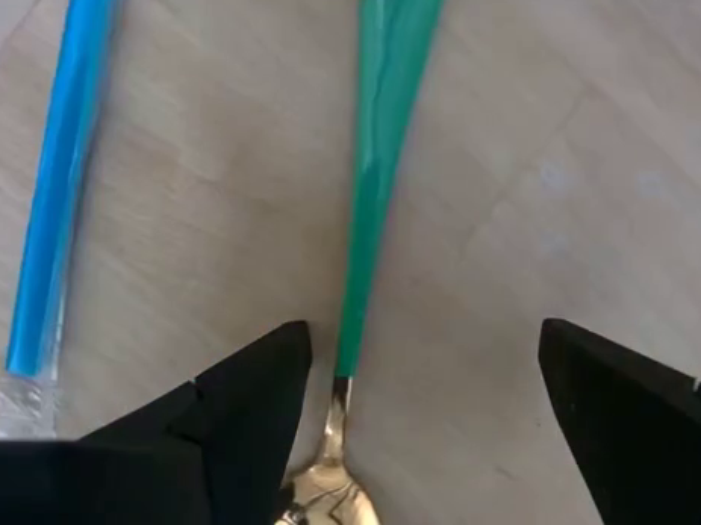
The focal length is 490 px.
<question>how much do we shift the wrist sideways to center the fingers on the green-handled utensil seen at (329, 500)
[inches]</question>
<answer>0.8 in to the left</answer>
